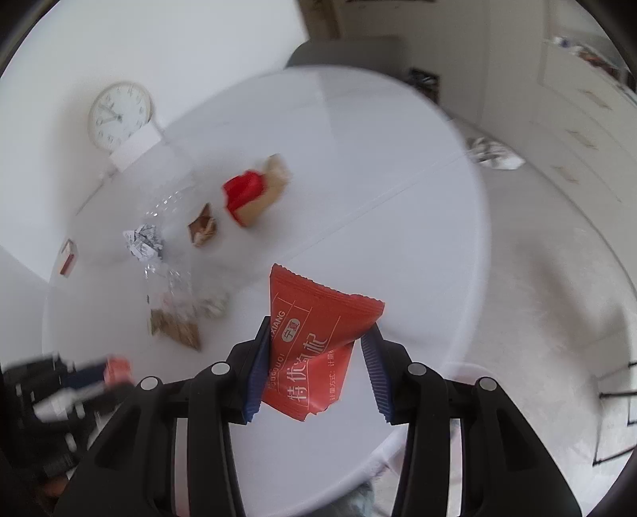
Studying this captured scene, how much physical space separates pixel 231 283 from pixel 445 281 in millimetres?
233

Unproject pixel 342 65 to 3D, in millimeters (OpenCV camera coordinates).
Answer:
(85, -642, 604)

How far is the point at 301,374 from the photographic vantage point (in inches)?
3.86

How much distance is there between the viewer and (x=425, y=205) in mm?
267

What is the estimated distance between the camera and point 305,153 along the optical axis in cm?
36.1

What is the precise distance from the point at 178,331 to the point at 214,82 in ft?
2.78

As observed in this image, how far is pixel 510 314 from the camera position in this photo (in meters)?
0.80

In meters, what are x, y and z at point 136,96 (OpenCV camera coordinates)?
(-0.581, -0.537, 0.491)

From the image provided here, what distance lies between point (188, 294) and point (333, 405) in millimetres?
187

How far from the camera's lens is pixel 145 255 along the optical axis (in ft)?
0.96

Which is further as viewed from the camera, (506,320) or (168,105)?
(506,320)

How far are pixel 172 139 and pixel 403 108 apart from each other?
24.98 inches

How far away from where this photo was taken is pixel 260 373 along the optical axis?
8.6 centimetres

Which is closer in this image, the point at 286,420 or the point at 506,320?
the point at 286,420

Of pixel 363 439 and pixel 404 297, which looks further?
pixel 404 297

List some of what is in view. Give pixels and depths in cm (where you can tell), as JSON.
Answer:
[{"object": "round white desk", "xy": [398, 223], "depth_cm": 26.3}, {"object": "wall clock", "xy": [120, 115]}, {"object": "small brown wrapper", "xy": [203, 231], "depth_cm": 30.5}, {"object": "red snack packet", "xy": [315, 342], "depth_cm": 9.8}]

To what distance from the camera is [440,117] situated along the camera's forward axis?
352 mm

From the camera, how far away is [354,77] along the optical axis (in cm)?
50.5
